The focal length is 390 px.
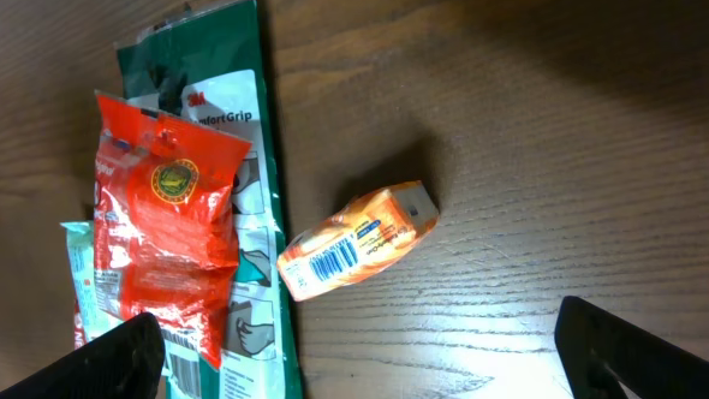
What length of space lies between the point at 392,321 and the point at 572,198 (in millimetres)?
118

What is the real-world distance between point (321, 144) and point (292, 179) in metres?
0.030

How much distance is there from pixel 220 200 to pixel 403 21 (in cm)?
13.8

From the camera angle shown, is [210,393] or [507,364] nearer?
[507,364]

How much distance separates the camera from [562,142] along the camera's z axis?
182 mm

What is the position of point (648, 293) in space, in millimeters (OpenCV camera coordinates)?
(134, 43, 177)

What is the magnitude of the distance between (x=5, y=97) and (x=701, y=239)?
52.6cm

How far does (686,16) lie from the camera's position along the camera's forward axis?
15.8cm

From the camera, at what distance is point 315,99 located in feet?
0.756

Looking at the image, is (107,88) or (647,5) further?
(107,88)

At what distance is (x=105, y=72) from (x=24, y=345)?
12.60 inches

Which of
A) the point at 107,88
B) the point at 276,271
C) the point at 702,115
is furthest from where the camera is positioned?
the point at 107,88

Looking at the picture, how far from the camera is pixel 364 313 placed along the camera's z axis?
23.8 centimetres

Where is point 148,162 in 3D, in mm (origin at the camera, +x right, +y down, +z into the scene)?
(-120, -21, 224)

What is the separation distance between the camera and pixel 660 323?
177 millimetres

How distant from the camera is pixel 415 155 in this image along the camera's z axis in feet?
0.694

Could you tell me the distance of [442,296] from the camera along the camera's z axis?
217mm

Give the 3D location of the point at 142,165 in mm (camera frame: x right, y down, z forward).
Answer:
(-123, -20, 223)

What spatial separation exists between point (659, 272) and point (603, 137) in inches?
2.56

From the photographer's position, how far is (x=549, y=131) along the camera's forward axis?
0.603ft

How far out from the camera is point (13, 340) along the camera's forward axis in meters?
0.418

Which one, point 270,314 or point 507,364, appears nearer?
point 507,364

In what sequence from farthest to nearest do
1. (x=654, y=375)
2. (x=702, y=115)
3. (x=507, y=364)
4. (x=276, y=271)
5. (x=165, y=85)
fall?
(x=165, y=85) → (x=276, y=271) → (x=507, y=364) → (x=702, y=115) → (x=654, y=375)
